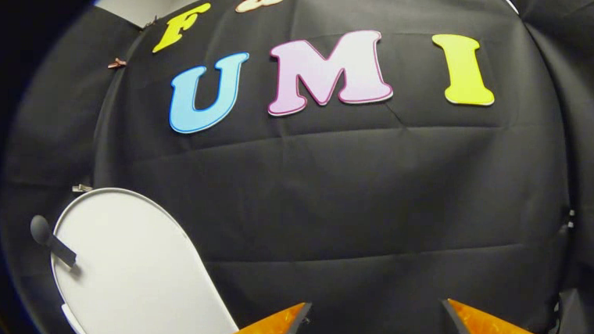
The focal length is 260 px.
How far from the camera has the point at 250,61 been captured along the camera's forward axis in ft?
2.64

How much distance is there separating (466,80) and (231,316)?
42.73 inches

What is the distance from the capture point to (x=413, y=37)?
25.99 inches

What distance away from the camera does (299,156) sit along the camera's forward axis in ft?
2.24

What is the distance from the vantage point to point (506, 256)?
470 mm

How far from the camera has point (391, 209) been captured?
592 millimetres

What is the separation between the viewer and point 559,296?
373 mm

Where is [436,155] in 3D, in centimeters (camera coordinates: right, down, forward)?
(34.8, -4.3, 58.2)

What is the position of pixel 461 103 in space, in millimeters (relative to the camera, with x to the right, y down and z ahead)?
(431, -222, 584)

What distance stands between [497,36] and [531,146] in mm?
485

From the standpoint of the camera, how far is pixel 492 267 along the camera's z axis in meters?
0.48

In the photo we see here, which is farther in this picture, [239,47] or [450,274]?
[239,47]

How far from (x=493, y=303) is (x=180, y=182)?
1.04 m

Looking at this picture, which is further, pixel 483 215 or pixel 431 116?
pixel 431 116

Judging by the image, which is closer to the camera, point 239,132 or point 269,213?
point 269,213

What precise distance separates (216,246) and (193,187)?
0.698 ft

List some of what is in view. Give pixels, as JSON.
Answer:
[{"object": "white toilet lid", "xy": [136, 280]}]

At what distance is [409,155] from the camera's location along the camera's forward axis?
1.978 ft
